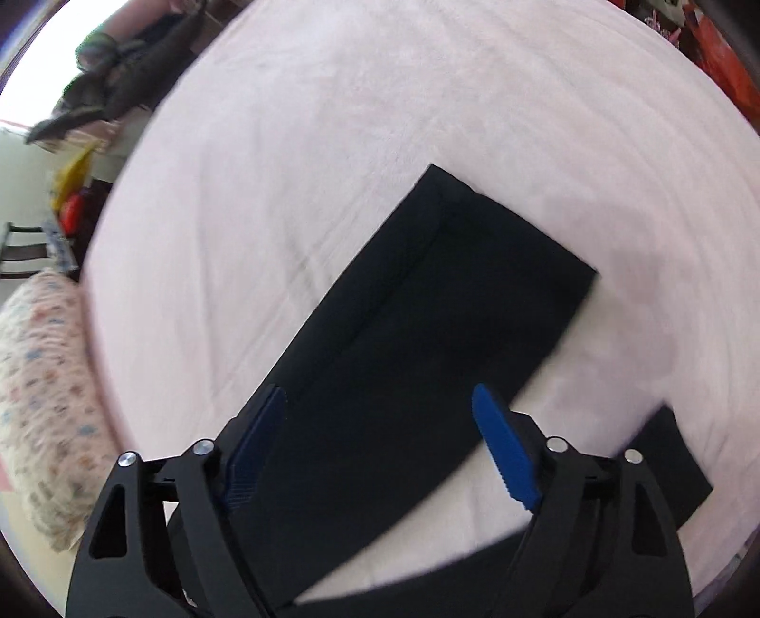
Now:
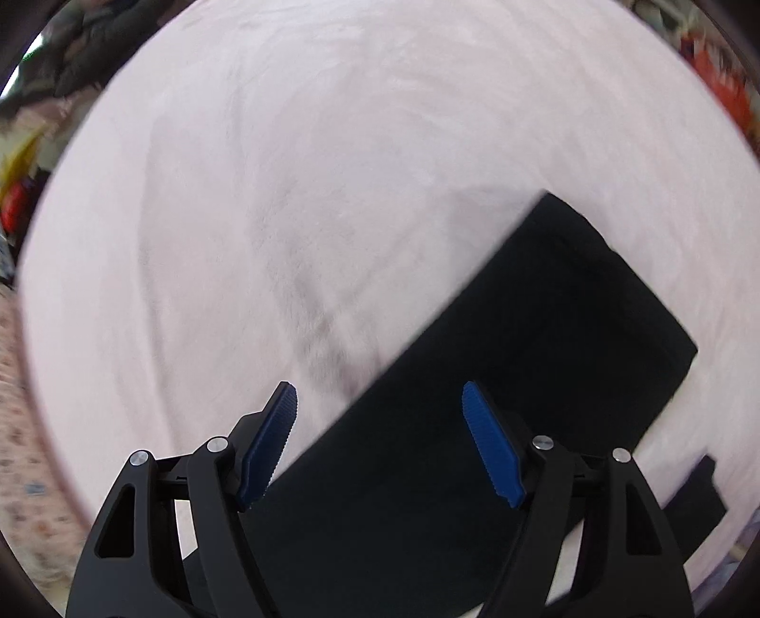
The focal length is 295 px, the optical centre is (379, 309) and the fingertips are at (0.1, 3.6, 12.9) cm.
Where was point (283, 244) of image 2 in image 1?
[282, 220]
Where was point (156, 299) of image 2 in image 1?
[207, 263]
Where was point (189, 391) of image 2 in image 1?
[225, 321]
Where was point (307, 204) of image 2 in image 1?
[296, 195]
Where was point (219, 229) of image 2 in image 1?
[247, 216]
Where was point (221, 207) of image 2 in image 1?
[248, 202]
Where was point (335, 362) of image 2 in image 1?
[308, 286]
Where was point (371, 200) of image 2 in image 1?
[331, 189]
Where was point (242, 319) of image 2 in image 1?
[259, 267]
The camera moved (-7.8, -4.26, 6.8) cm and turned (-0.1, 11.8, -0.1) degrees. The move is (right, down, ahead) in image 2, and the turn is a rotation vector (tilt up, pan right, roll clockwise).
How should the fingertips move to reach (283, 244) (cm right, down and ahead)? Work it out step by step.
Match in image 1: (282, 220)
Lens distortion: too large to triangulate
Estimated depth: about 14.4 cm
Right of the camera: about -4.9 cm
Down from the camera: about -3.3 cm
From the fingertips = (right, down, depth) - fingertips = (-4.9, -3.3, 14.4) - (0.1, 3.6, 12.9) = (-5.0, -6.9, 1.5) cm
Between the fingers? no
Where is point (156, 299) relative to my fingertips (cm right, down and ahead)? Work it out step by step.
Match in image 1: (207, 263)
Lens distortion: too large to triangulate
Estimated depth: about 15.8 cm
Right of the camera: about -15.1 cm
Down from the camera: about -0.7 cm
From the fingertips = (right, down, depth) - fingertips = (-15.1, -0.7, 15.8) - (0.1, 3.6, 12.9) = (-15.2, -4.3, 2.9) cm
Between the fingers? no
